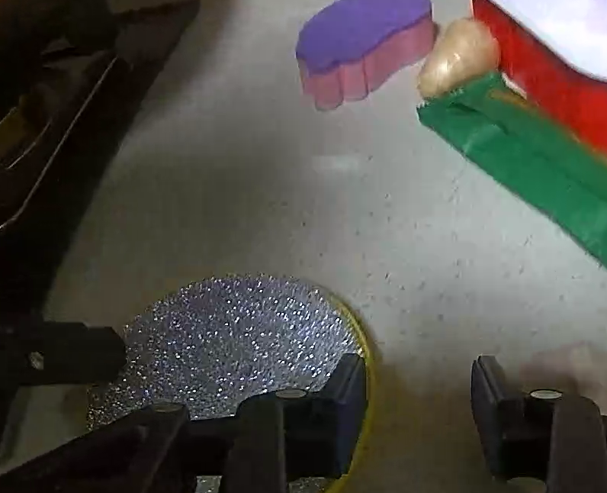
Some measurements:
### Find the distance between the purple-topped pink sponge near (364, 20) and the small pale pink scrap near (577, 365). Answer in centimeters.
approx. 24.4 cm

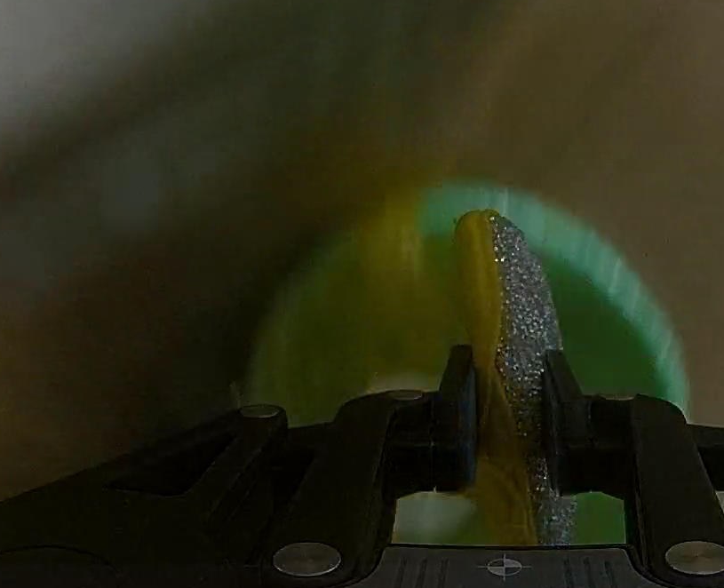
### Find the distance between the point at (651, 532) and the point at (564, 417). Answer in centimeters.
approx. 4.2 cm

